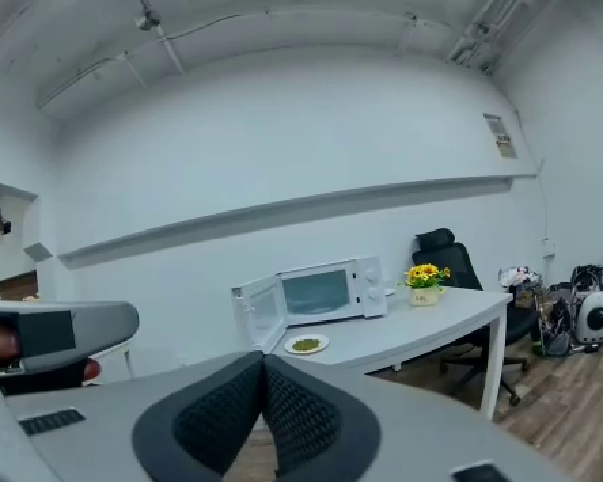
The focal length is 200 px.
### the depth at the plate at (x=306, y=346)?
It's 0.6 m away.

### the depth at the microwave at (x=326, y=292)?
It's 1.1 m away.

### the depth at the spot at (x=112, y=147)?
It's 1.4 m away.

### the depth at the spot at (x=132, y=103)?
It's 1.4 m away.

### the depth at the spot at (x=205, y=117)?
It's 1.5 m away.

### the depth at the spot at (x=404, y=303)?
It's 0.9 m away.

